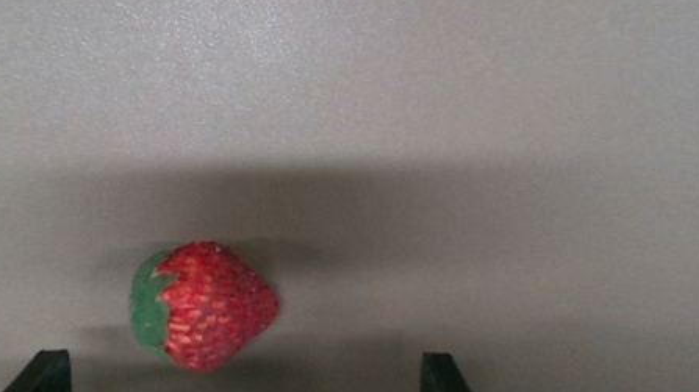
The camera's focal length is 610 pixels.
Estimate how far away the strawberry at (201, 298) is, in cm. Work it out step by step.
Real size ≈ 3.1 cm
Endpoints: (151, 348), (241, 259)
Apparent size = √((241 - 151)² + (348 - 259)²) = 127 px
Distance = focal length · real size / apparent size = 610 · 3.1 / 127 = 14.9 cm
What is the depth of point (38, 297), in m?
0.171
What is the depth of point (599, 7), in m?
0.170
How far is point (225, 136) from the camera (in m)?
0.170
